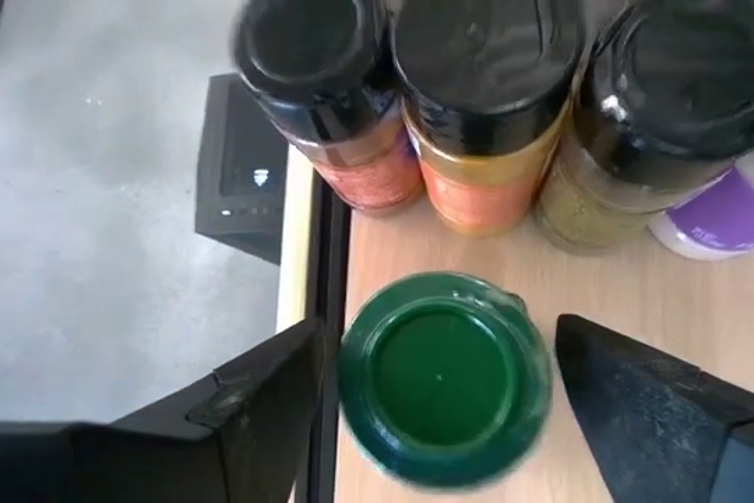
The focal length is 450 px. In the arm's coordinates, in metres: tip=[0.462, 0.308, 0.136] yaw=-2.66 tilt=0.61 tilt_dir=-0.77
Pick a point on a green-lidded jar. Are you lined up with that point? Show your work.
Green-lidded jar: pixel (441, 366)
Spot straight below the gripper: (441, 334)
Error right in the picture ≈ 0.003 m
Error up in the picture ≈ -0.007 m
Picture right, in the arm's axes = (cos(yaw), sin(yaw)) = (cos(-2.66), sin(-2.66)) = (-0.886, -0.463)
Picture up, in the arm's axes = (-sin(yaw), cos(yaw)) = (0.463, -0.886)
Move = error right × picture right + error up × picture up = 0.003 × (-0.886, -0.463) + (-0.007) × (0.463, -0.886) = (-0.006, 0.005) m
Goal = tip + move = (0.462, 0.308) + (-0.006, 0.005) = (0.456, 0.313) m
Distance to move = √((-0.006)² + 0.005²) = 0.008 m
Lined up (within 0.02 m)? 0.008 < 0.02, so yes
